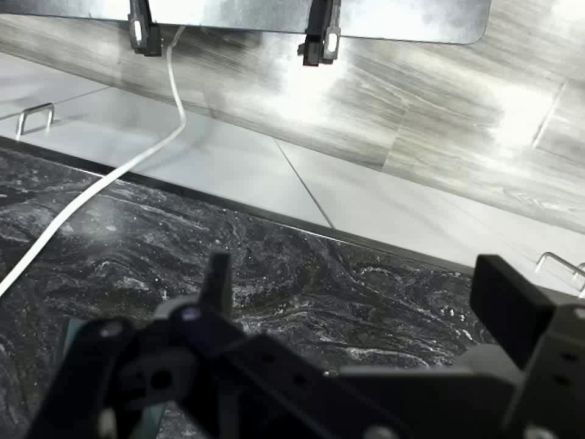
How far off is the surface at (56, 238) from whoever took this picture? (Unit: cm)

48 cm

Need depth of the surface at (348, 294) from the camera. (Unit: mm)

567 mm

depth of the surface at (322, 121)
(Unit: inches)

51 in

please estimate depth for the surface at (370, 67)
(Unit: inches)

50 in

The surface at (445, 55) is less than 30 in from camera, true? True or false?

false

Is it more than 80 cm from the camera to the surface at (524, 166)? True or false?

true

